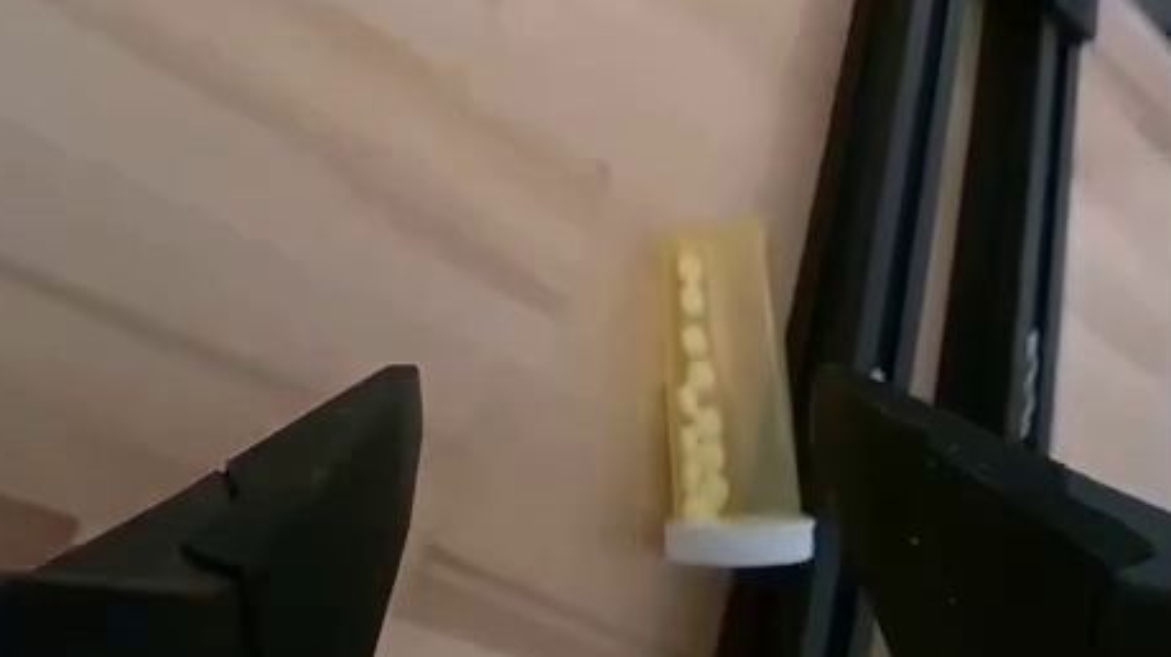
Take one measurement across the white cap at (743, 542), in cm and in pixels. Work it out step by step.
True span ~ 2.7 cm
Edge pixels: (665, 542), (810, 542)
Span in the image = 810 - 665 = 145 px
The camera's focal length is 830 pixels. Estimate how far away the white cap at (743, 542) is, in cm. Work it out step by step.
Depth = focal length * true span / span in the image = 830 * 2.7 / 145 = 15.5 cm
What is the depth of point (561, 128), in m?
0.167
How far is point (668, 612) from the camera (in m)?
0.159
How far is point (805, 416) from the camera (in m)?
0.174
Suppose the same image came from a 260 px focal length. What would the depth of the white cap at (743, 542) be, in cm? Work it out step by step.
Depth = focal length * true span / span in the image = 260 * 2.7 / 145 = 4.8 cm
